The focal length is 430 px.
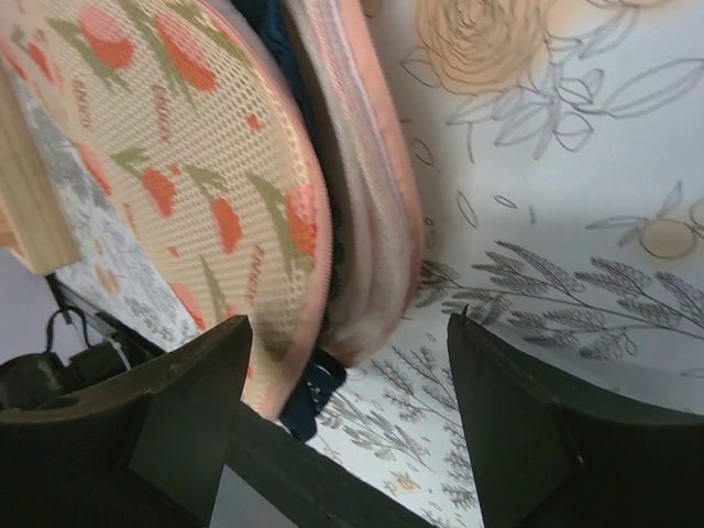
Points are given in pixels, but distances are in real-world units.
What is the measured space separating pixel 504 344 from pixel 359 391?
12.9 cm

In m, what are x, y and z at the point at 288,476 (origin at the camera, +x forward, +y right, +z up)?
(0.343, -0.051, -0.166)

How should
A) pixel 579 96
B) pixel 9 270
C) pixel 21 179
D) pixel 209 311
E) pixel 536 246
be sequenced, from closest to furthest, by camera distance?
pixel 579 96, pixel 536 246, pixel 209 311, pixel 21 179, pixel 9 270

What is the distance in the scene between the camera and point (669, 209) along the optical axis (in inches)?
4.13

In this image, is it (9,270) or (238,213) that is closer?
(238,213)

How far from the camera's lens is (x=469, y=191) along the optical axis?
0.459ft

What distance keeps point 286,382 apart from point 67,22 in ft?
0.557

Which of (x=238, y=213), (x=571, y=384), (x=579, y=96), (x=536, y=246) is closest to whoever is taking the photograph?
(x=571, y=384)

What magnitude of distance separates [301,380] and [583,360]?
0.313 ft

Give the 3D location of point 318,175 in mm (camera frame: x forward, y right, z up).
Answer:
(122, -10, 26)

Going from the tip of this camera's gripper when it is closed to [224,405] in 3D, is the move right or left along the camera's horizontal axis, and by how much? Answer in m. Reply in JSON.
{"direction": "left", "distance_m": 0.034}

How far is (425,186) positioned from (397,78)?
3.6 centimetres

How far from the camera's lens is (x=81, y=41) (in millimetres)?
173

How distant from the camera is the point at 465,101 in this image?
12.9 centimetres

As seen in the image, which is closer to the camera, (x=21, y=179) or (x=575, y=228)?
(x=575, y=228)

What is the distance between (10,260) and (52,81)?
2.027ft

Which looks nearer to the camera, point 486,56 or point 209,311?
point 486,56

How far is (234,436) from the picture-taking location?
0.393 metres

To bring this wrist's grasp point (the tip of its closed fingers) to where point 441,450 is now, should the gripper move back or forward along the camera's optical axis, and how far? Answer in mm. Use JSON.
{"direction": "forward", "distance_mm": 51}

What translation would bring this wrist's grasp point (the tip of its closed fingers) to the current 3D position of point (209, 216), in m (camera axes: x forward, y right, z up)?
(0.018, -0.054, 0.040)

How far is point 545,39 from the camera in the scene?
4.28 inches

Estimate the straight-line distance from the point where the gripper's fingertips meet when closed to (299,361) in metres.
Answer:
0.022

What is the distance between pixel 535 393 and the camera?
0.081 metres

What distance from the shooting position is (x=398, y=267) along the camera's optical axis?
0.133 metres

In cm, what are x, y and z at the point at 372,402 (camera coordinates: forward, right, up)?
(22.3, 1.0, -6.9)

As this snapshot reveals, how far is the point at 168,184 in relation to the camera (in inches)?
7.03

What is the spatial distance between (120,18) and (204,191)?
0.066 meters
